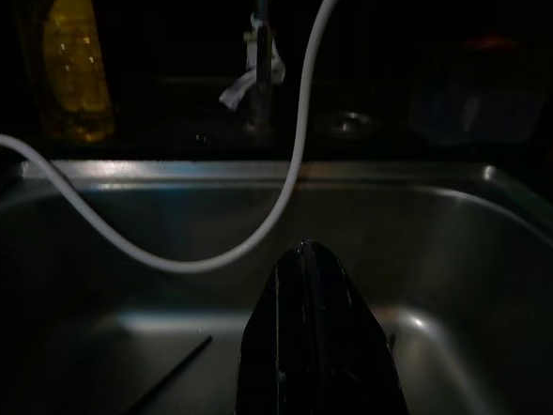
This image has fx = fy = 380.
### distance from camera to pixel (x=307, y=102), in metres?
About 0.378 m from the camera.

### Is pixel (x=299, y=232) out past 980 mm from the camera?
no

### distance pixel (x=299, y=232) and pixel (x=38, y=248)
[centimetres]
Around 26.6 cm, point to point.

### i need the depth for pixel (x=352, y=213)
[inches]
Maybe 16.7 in.

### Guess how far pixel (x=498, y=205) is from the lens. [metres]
About 0.396 m.

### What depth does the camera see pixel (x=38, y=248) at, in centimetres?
Maybe 37.0 cm.

